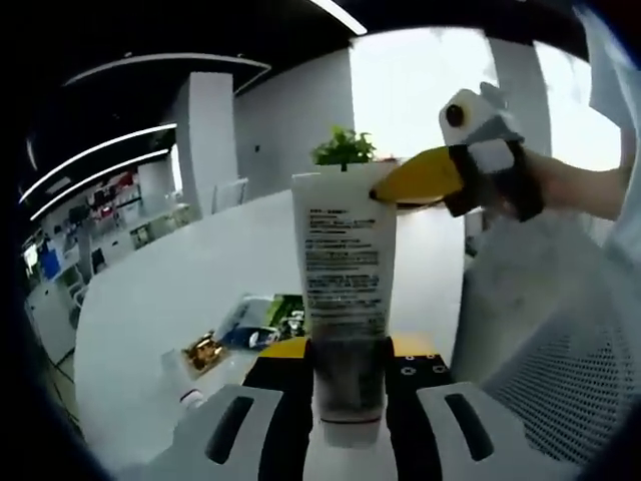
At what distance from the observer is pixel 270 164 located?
2783 mm

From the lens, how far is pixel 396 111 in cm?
193.4

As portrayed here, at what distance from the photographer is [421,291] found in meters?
0.314

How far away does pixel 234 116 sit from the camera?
2.705m

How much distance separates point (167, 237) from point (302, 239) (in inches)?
39.36

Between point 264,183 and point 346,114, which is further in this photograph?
point 264,183

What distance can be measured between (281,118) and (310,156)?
74.2 centimetres

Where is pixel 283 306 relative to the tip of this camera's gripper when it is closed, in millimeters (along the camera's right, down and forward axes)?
(-84, 39, 177)

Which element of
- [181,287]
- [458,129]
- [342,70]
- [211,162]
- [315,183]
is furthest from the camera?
[211,162]

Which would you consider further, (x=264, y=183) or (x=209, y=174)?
(x=264, y=183)

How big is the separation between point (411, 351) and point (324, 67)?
9.769 ft

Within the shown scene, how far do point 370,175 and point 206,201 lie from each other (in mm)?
2778

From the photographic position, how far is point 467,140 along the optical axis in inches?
5.79

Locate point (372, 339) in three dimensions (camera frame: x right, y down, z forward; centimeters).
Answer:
(1.5, 4.5, 9.5)

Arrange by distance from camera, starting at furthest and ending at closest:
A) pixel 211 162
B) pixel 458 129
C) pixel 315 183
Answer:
pixel 211 162, pixel 458 129, pixel 315 183

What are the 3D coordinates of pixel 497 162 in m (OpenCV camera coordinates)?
(0.091, -0.049, 0.093)

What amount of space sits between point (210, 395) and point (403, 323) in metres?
0.255

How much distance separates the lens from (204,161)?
2.054 m

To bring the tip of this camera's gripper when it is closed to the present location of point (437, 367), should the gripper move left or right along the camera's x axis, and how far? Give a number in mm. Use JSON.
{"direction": "right", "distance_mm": 41}

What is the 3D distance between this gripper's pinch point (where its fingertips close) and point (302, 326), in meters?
0.156

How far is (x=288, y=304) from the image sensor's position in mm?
306

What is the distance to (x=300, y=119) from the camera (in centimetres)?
235.8

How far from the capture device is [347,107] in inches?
82.92

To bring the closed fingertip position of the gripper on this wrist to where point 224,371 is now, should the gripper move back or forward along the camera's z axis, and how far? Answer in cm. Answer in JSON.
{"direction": "forward", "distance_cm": 6.7}

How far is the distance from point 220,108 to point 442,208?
2.827 meters

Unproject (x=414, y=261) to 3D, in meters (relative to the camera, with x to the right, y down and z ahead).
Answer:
(0.143, 0.028, 0.403)

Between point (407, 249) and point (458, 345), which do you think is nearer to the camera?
point (458, 345)
